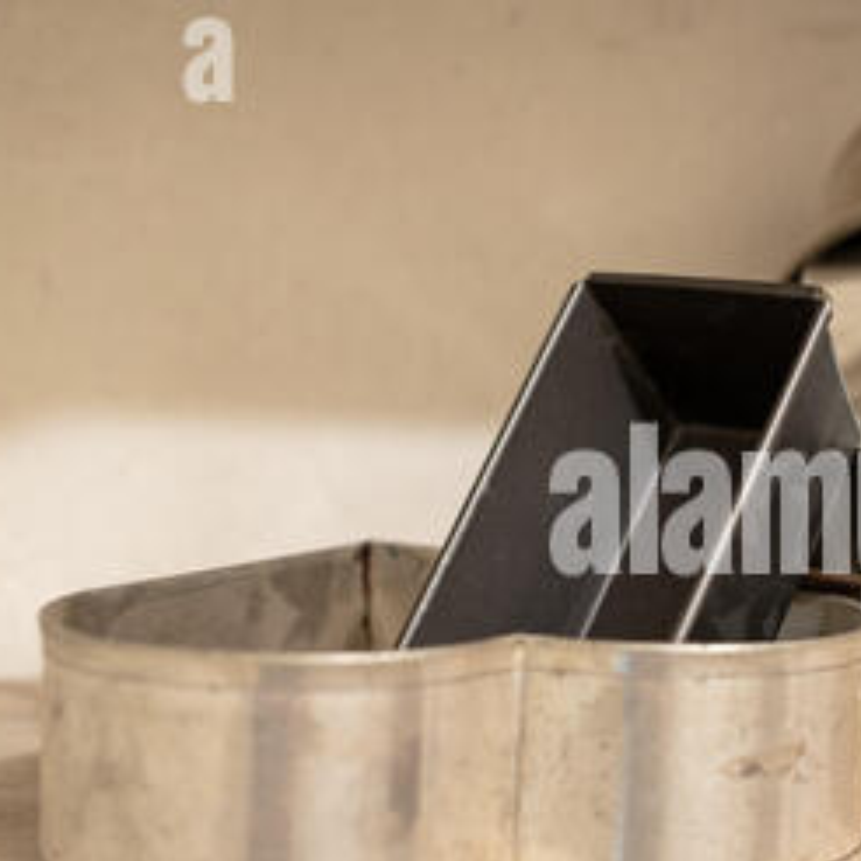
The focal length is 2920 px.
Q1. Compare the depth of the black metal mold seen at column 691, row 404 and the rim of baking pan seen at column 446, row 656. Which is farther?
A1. The more distant is the black metal mold.

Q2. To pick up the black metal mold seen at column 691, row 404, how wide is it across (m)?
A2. roughly 0.098 m

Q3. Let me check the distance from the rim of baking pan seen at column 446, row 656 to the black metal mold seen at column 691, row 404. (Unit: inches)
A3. They're about 6.8 in apart.

